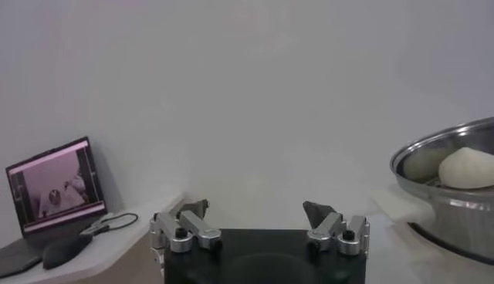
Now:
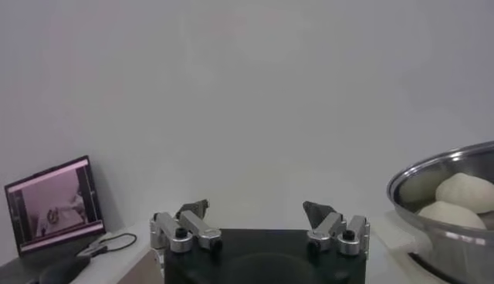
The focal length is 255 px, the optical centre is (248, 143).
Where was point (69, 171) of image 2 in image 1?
[69, 153]
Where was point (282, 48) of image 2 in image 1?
[284, 24]
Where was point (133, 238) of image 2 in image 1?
[135, 217]
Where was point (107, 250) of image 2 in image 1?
[109, 228]
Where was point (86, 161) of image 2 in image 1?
[86, 142]
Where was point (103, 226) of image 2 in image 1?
[104, 207]
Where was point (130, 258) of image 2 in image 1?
[132, 235]
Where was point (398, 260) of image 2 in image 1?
[400, 233]
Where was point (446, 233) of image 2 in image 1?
[450, 201]
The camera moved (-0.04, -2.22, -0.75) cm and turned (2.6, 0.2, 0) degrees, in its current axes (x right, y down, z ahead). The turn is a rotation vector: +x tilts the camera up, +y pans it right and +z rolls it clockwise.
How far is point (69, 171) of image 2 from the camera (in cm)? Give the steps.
Match in image 1: (69, 153)
Lens distortion: small
Corrected for the turn = (69, 153) rotated by (-2.6, -0.2, 0) degrees = (67, 165)
Parallax in y = 165 - 171 = -6 px, too small to triangulate
Depth ~ 77.5 cm
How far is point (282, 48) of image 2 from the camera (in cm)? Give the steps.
Match in image 1: (284, 24)
Lens distortion: small
Corrected for the turn = (284, 24) rotated by (-2.6, -0.2, 0) degrees = (282, 38)
Parallax in y = 38 - 48 = -10 px
Pixels from centre = 38 - 143 = -105 px
Depth = (focal length * move down - pixels from centre * move ahead) / parallax = (255 * (-2.22) - (-105) * (-0.75)) / (-10) = (-566.1 - 78.75) / (-10) = -644.85 / (-10) = 64.5 cm
